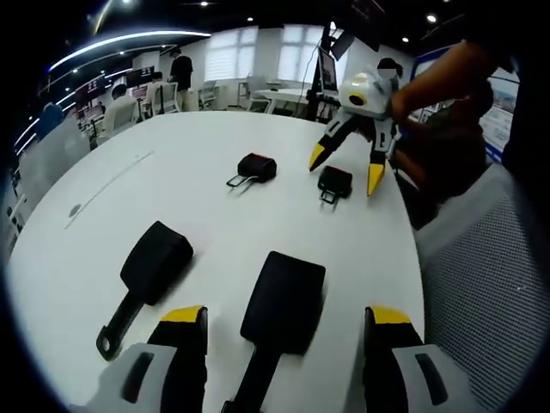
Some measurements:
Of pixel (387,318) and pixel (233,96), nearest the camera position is pixel (387,318).
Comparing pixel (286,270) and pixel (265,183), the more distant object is pixel (265,183).
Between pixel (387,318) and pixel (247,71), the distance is 459 centimetres.
